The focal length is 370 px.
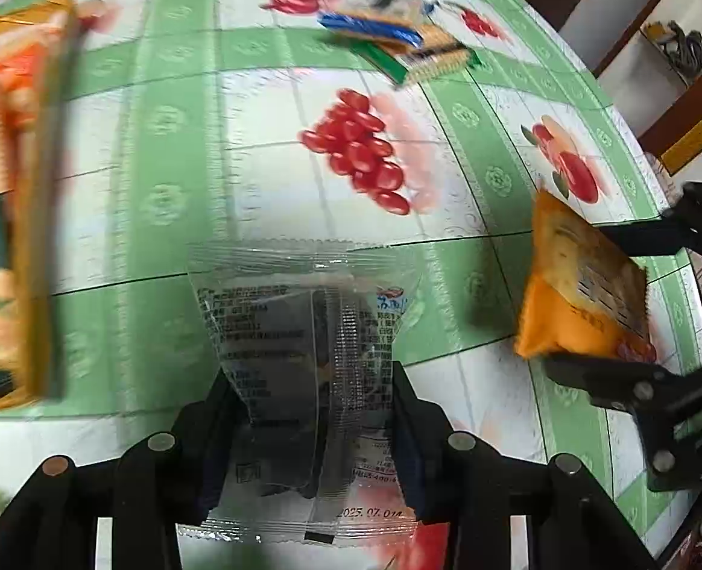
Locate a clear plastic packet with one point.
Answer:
[304,338]

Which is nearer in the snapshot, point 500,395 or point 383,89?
point 500,395

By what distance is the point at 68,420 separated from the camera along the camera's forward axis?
0.12m

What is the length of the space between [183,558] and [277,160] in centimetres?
19.8

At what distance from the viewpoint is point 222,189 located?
0.565 ft

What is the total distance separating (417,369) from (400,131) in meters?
0.14

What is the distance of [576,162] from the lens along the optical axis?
0.878ft

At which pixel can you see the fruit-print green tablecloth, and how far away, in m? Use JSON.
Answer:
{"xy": [184, 79], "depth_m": 0.191}

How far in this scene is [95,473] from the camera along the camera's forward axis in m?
0.06

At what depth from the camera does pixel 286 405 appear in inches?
3.68

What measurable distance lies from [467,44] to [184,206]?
0.30 metres

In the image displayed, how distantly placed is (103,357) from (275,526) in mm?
100

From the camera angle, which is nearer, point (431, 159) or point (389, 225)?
point (389, 225)

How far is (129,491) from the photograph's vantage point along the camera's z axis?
5.4cm

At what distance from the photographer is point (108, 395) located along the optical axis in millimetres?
127

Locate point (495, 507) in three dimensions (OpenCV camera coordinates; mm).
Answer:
(29, 42, 58)

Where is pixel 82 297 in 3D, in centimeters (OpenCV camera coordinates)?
(-12.1, 0.6, 13.6)

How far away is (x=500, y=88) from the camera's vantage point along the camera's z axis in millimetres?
272

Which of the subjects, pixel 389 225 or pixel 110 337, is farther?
pixel 389 225
